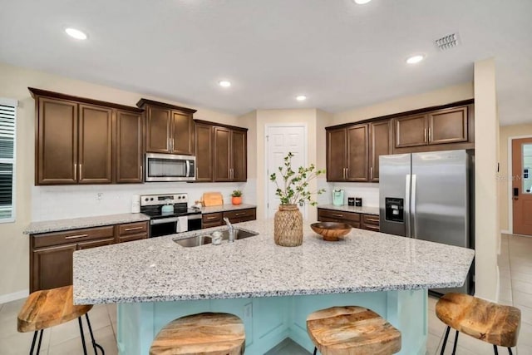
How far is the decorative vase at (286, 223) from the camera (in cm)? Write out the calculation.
Edge pixels: (288, 204), (288, 247)
Actual size ≈ 31.2 cm
Size in pixels = 247 - 204 = 43 px
Focal length ≈ 240 px
Depth = focal length * actual size / size in pixels = 240 * 31.2 / 43 = 174.1 cm
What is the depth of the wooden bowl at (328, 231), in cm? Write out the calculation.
Edge pixels: (311, 228), (351, 228)
Actual size ≈ 32.3 cm
Size in pixels = 351 - 311 = 40 px
Depth = focal length * actual size / size in pixels = 240 * 32.3 / 40 = 193.8 cm
